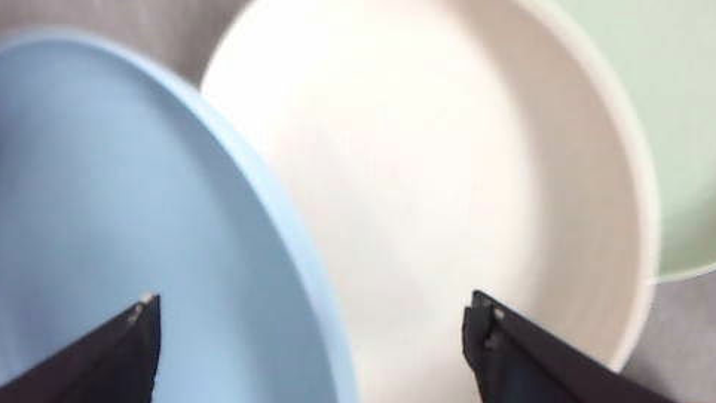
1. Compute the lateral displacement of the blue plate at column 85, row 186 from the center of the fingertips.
Left: 8 cm.
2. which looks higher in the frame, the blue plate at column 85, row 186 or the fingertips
The blue plate at column 85, row 186.
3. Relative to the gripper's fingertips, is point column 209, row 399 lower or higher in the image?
Lower.
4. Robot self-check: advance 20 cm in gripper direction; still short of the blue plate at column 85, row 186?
No.
